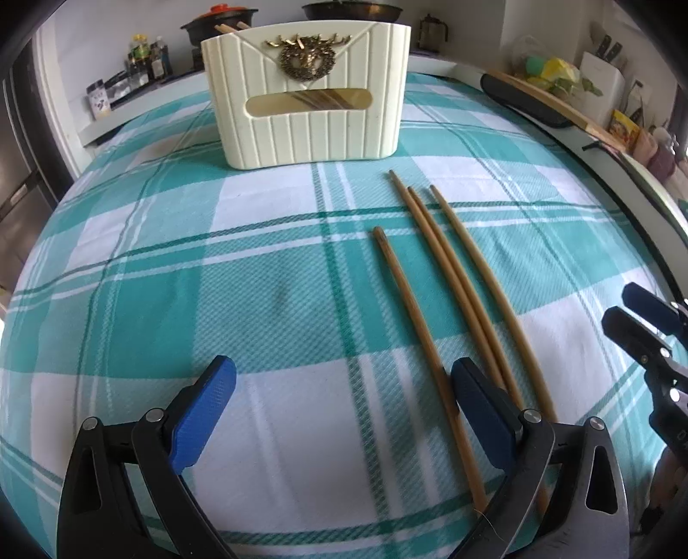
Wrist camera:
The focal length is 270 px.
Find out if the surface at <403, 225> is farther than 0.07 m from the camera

yes

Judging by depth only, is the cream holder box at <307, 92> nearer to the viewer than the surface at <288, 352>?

no

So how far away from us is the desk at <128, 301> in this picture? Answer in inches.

The camera is 5 in from the desk at <128, 301>.

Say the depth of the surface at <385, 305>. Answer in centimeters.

That's 13 cm.

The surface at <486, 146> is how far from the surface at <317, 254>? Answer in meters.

It's about 0.26 m.

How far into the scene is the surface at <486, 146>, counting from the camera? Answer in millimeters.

It's 255 mm away.

